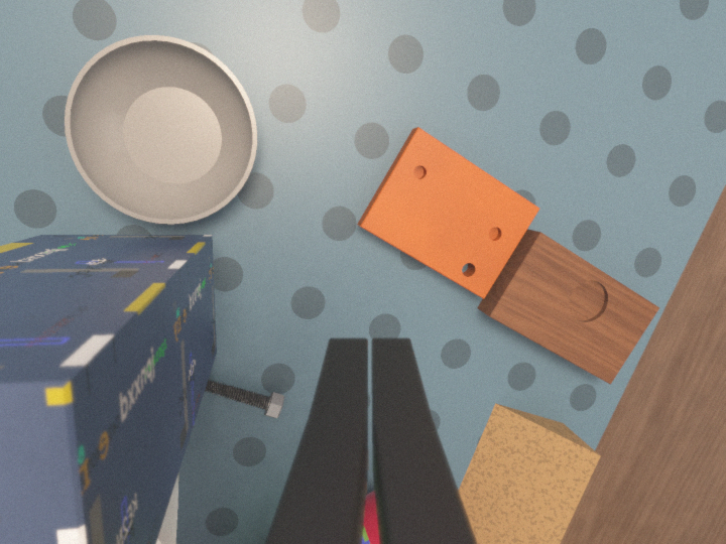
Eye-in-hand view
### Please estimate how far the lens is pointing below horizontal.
75 degrees

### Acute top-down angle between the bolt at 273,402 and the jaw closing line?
23 degrees

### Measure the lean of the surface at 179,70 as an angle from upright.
49 degrees

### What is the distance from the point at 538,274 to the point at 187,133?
8 inches

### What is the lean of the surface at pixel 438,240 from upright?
90 degrees

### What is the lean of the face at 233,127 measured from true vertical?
50 degrees

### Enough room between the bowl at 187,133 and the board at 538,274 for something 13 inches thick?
no

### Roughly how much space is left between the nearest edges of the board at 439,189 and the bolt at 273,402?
4 inches

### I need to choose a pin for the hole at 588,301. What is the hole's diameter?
1 inch

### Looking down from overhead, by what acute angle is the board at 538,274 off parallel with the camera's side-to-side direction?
30 degrees

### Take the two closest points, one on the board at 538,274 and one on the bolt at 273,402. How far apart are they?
5 inches

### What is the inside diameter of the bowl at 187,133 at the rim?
3 inches

